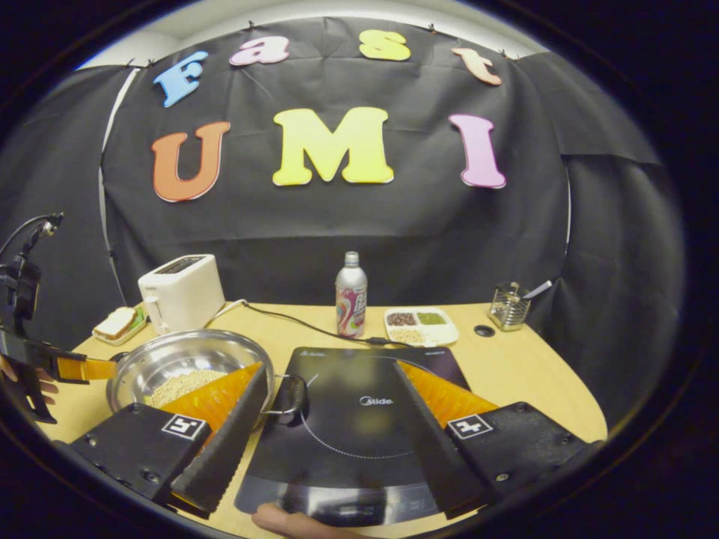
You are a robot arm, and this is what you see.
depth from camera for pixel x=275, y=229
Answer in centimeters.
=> The camera is 67.8 centimeters from pixel x=275, y=229.
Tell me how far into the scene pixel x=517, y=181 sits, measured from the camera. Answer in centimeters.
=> Depth: 65.3 centimeters.
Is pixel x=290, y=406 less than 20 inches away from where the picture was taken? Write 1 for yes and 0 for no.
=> 1
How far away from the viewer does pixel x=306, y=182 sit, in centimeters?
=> 65.6 centimeters from the camera.
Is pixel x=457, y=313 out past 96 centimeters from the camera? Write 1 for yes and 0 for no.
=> 0
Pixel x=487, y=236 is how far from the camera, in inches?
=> About 27.6 inches from the camera.
